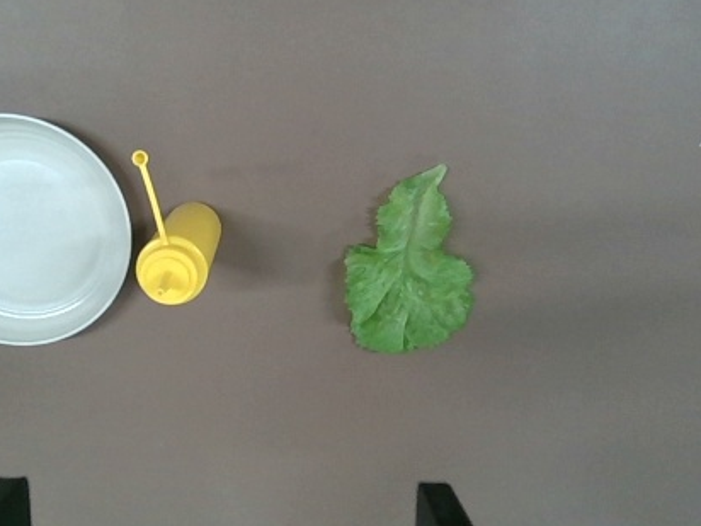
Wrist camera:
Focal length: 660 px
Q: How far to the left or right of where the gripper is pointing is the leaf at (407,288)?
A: Right: 0.131 meters
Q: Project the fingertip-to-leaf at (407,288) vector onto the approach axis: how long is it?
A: 0.409 meters
